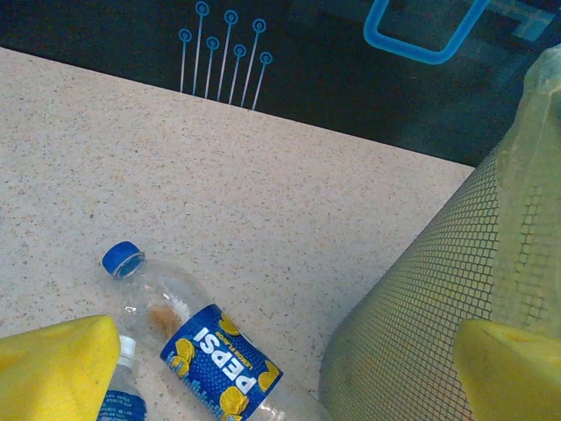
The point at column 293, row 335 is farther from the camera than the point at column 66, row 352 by 25.4 cm.
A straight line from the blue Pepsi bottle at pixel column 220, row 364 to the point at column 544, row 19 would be 53.7 cm long.
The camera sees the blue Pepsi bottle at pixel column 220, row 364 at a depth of 23.9 cm.
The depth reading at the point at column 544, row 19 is 42.0 cm.
